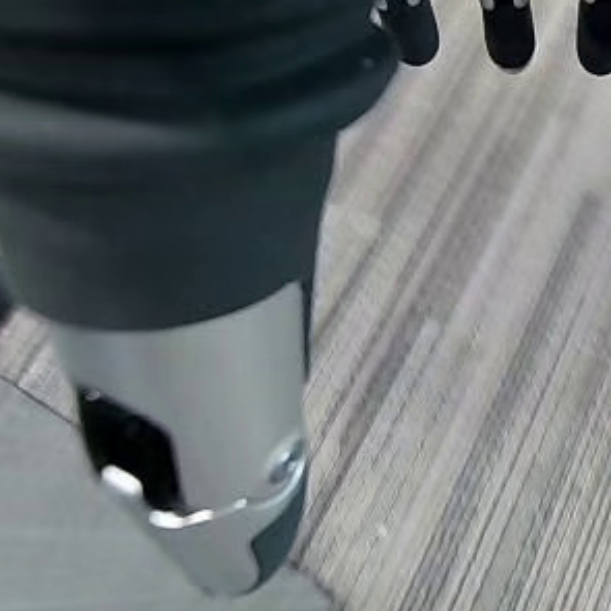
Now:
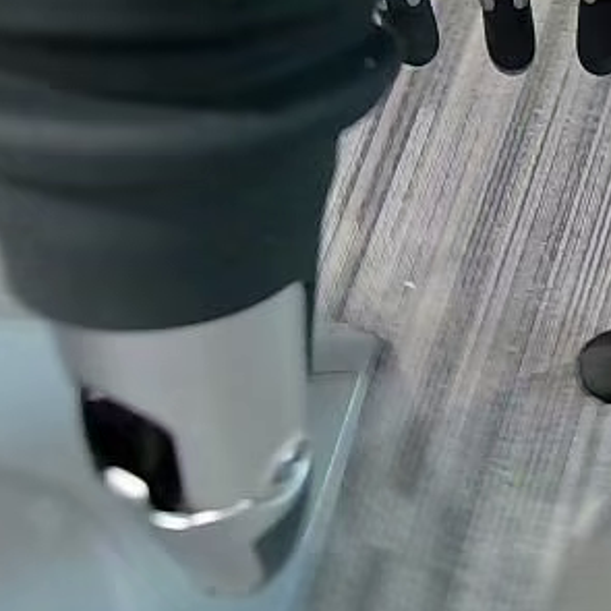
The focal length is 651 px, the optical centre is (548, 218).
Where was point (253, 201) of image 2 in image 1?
on the gripper
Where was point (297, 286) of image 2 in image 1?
on the gripper
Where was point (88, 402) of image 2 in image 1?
on the gripper
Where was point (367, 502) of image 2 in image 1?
out of view
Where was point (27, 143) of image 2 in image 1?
on the gripper
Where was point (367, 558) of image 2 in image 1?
out of view
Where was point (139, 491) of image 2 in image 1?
on the gripper
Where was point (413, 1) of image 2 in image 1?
on the gripper
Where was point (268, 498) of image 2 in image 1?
on the gripper
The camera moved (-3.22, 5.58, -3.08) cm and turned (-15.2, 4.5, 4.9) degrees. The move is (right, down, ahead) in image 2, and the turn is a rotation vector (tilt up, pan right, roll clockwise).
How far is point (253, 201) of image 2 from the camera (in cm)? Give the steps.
In image 1: it moves with the camera, so can't triangulate
Depth by eye ≈ 5.1 cm
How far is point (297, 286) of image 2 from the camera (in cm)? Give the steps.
In image 1: it moves with the camera, so can't triangulate
Depth by eye ≈ 6.0 cm
